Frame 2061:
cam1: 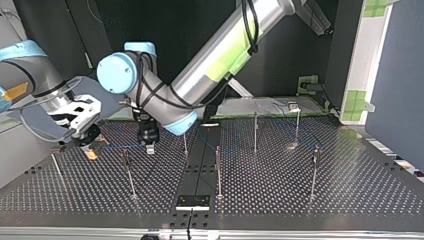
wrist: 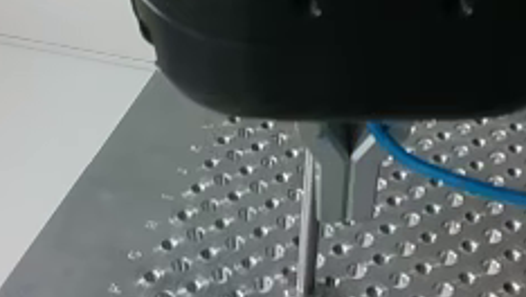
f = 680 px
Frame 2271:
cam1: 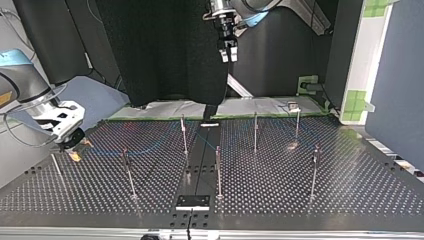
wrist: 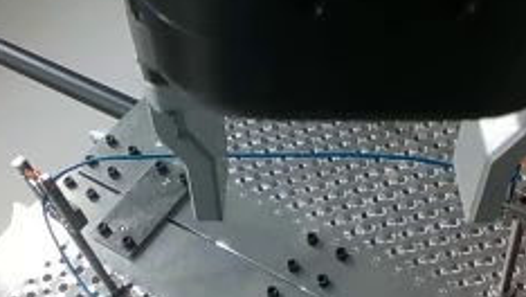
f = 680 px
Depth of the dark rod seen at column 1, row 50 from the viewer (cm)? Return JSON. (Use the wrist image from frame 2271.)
{"estimate_cm": 86.6}

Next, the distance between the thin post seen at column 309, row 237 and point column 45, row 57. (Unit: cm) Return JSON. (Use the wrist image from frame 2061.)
{"estimate_cm": 151.6}

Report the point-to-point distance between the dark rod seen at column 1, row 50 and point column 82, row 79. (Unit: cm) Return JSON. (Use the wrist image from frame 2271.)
{"estimate_cm": 13.2}

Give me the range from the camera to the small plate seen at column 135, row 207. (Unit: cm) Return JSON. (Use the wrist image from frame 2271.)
{"estimate_cm": 63.7}

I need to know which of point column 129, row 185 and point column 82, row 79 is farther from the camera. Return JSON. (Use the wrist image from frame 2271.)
{"estimate": "point column 82, row 79"}

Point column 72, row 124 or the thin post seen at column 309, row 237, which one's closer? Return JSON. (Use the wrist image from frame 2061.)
{"estimate": "thin post seen at column 309, row 237"}

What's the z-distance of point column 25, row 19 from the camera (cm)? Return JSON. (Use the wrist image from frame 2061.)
{"estimate_cm": 164.0}

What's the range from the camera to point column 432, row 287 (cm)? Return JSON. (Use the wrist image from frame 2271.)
{"estimate_cm": 54.4}

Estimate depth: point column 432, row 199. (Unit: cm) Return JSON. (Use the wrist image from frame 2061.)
{"estimate_cm": 35.4}

